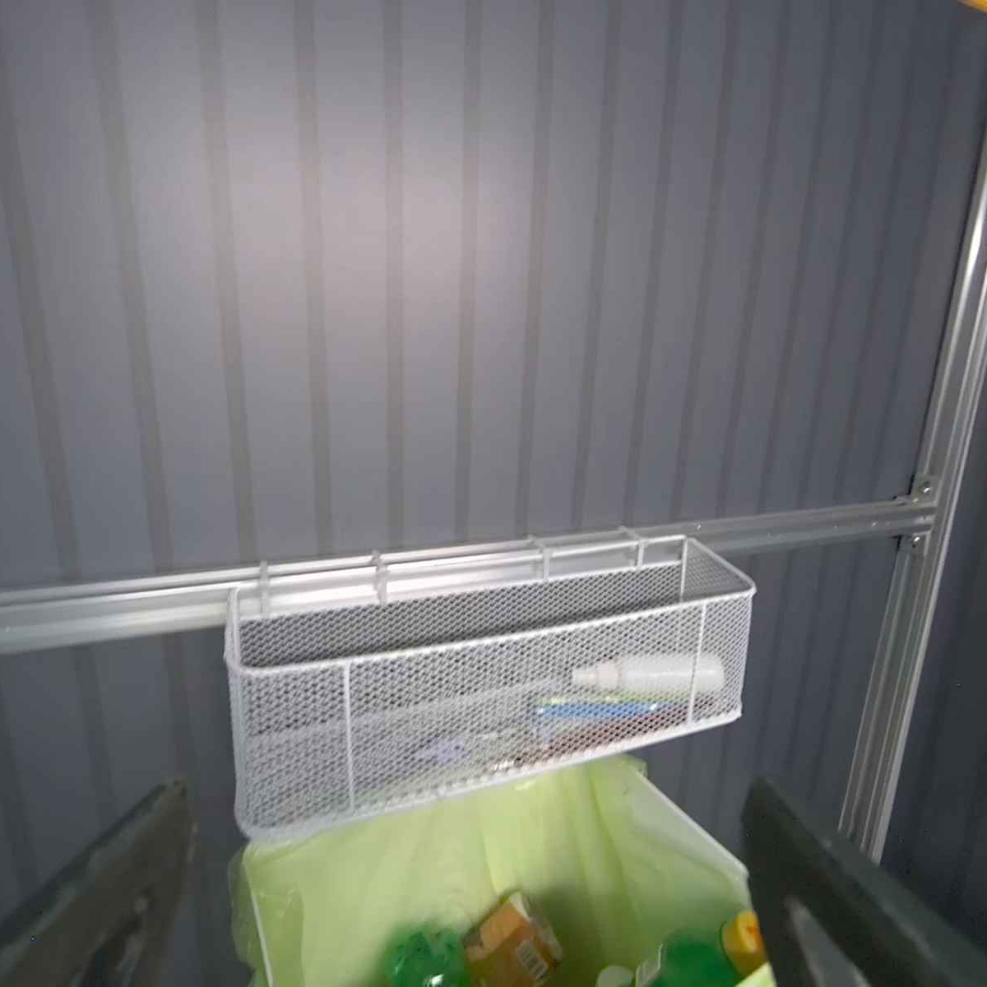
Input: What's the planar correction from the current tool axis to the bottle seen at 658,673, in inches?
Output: Right: 6.4 in, down: 9.4 in
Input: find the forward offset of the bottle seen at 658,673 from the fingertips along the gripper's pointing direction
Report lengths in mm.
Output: 281 mm
